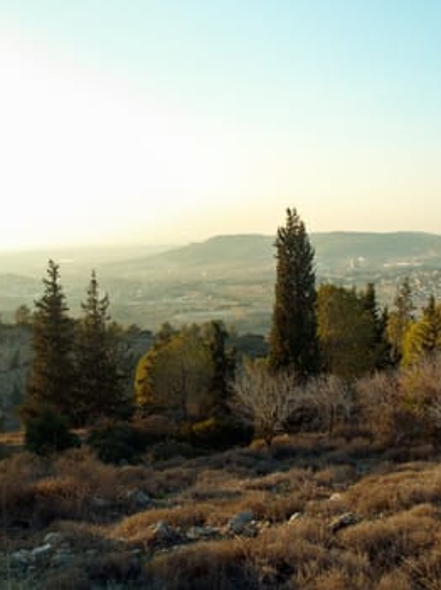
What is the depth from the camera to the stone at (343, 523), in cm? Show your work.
Edge pixels: (329, 528), (357, 516)
Physical span parallel to the image plane ≈ 40.1 cm
Span in the image = √((357 - 329)² + (528 - 516)²) = 30 px
Focal length ≈ 550 px
Depth = focal length × physical span / span in the image = 550 × 40.1 / 30 = 735.2 cm
